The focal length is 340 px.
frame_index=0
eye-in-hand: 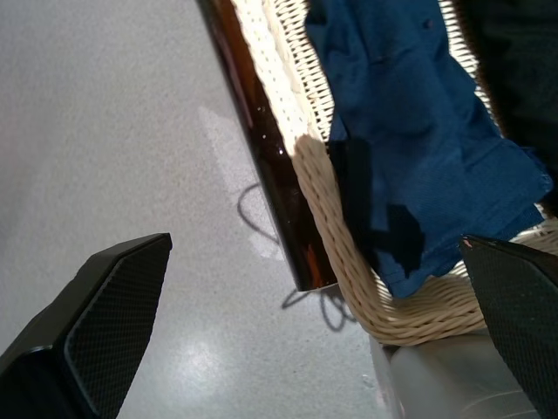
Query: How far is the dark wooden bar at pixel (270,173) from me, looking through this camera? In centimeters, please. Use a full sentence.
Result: From where the picture was taken, the dark wooden bar at pixel (270,173) is about 27.4 cm away.
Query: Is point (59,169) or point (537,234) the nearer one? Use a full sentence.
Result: Weighing point (59,169) against point (537,234) for camera distance, the nearer is point (537,234).
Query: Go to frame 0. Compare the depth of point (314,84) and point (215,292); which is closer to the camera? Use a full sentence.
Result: Weighing point (314,84) against point (215,292) for camera distance, the nearer is point (314,84).
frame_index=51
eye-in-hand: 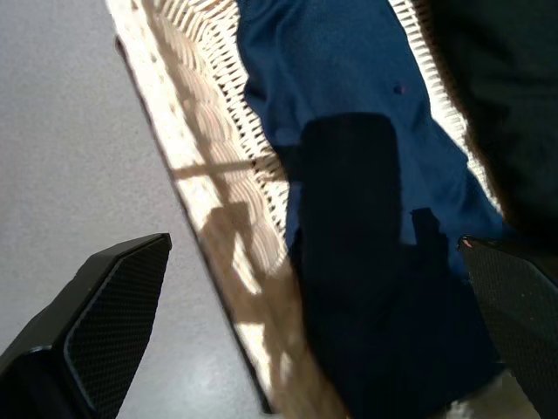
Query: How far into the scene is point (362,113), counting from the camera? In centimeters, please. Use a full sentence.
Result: The distance from the camera to point (362,113) is 17.8 cm.
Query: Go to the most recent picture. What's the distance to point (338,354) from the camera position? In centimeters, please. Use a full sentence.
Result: Measured from the camera, point (338,354) is 19.0 cm away.
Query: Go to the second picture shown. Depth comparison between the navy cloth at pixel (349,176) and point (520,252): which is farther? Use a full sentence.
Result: As for the navy cloth at pixel (349,176) and point (520,252), the farther away is the navy cloth at pixel (349,176).
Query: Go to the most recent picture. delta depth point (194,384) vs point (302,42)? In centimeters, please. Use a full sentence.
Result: The difference in camera distance, point (194,384) minus point (302,42), is 42.0 cm.
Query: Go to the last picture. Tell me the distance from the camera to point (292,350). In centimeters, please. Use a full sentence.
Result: Relative to the camera, point (292,350) sits at a depth of 18.3 cm.
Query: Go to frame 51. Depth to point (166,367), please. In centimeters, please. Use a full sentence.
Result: The scene depth at point (166,367) is 60.8 cm.
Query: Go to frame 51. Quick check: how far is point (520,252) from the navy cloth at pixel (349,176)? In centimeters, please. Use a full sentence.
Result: From point (520,252) to the navy cloth at pixel (349,176) it is 10.7 cm.
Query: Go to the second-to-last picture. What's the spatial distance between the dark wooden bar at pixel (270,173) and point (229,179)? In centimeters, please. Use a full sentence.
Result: Going straight from the dark wooden bar at pixel (270,173) to point (229,179) covers 37.9 cm.
